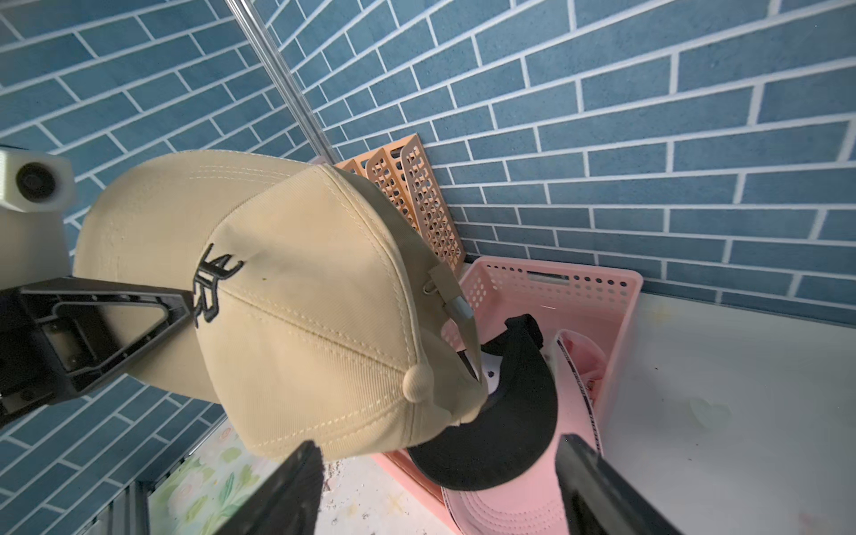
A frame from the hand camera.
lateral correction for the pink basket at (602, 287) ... Right
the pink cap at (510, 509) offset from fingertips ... Right by 67 millimeters; down by 198 millimeters; forward by 88 millimeters
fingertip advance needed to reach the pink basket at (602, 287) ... 322 millimeters
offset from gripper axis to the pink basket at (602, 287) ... Right by 242 millimeters; down by 119 millimeters
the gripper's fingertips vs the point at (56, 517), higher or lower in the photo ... Higher
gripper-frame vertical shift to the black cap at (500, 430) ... Down by 187 millimeters
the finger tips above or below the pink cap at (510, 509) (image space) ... Above
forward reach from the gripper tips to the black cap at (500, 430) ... 153 millimeters
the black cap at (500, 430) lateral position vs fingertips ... Right by 70 millimeters
